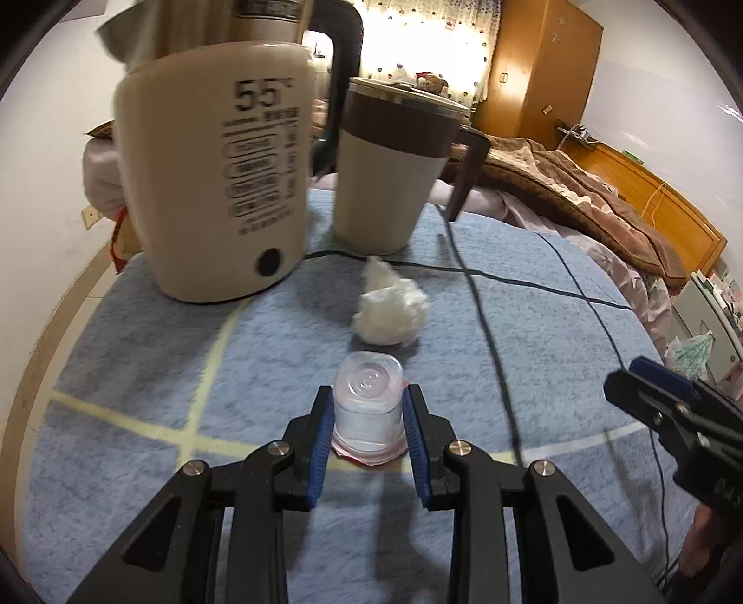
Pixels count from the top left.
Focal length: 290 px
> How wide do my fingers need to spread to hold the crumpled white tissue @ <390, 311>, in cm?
4.0
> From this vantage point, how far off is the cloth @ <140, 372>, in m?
0.122
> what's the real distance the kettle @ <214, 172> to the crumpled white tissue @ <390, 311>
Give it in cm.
11.7
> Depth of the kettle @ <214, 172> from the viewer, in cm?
11.4
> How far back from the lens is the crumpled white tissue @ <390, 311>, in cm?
14.5
